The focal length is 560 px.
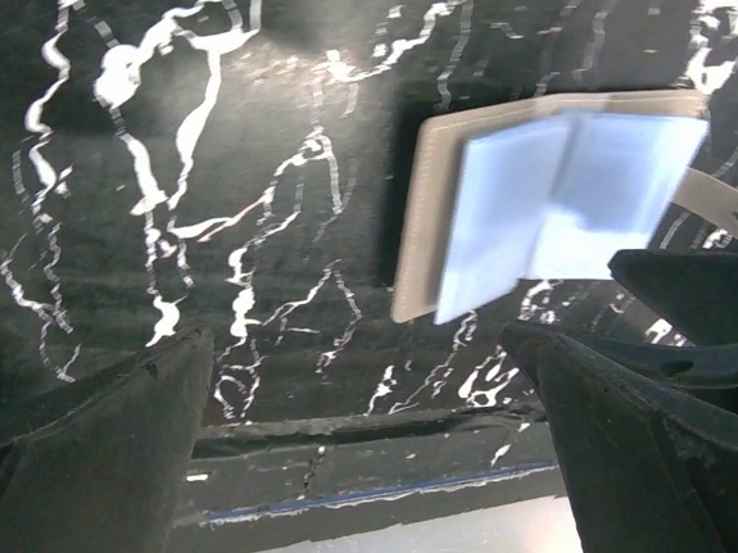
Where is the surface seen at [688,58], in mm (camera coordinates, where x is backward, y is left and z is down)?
(-251, -148, -101)

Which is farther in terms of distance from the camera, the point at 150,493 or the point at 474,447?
the point at 474,447

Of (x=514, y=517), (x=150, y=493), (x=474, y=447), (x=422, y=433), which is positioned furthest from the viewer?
(x=514, y=517)

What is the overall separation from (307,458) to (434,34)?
270mm

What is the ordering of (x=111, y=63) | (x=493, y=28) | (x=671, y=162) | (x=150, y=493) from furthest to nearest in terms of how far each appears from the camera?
(x=671, y=162), (x=493, y=28), (x=111, y=63), (x=150, y=493)

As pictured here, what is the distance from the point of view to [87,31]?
0.552ft

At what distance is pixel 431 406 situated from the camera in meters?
0.369

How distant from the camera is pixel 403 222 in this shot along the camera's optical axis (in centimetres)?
25.8

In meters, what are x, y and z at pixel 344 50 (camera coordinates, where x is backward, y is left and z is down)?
(-0.198, 0.008, -0.080)

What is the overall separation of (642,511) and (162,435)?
0.310 ft

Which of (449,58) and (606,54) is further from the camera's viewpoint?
(606,54)

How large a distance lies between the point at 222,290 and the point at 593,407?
0.177 meters

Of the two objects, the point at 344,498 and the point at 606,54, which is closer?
the point at 606,54

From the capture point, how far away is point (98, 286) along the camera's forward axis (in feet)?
0.741

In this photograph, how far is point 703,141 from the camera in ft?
0.953

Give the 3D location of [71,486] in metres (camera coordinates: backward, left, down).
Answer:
(-0.085, 0.045, 0.032)

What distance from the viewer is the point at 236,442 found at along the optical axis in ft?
1.076

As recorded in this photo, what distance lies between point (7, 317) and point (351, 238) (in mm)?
143

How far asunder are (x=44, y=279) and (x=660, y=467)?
0.217 metres

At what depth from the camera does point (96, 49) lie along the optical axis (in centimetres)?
17.2

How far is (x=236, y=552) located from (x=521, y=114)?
0.358m

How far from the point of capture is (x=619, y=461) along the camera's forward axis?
100 millimetres

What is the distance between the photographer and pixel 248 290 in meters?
0.253
